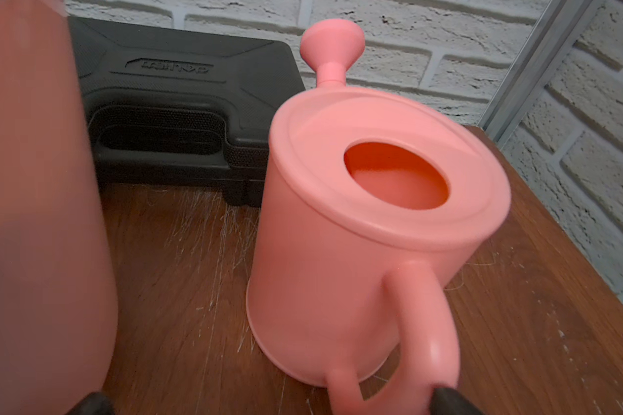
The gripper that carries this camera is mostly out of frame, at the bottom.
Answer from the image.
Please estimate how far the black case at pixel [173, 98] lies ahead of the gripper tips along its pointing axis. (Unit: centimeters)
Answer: 19.1
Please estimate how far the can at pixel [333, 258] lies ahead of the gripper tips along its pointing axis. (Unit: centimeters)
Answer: 3.3
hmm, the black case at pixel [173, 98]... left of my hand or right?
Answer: left
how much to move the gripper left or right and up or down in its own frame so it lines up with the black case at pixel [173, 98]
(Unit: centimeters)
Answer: left 7.4, then up 5.4
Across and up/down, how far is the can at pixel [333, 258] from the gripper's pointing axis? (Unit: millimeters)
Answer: right 20, then up 27
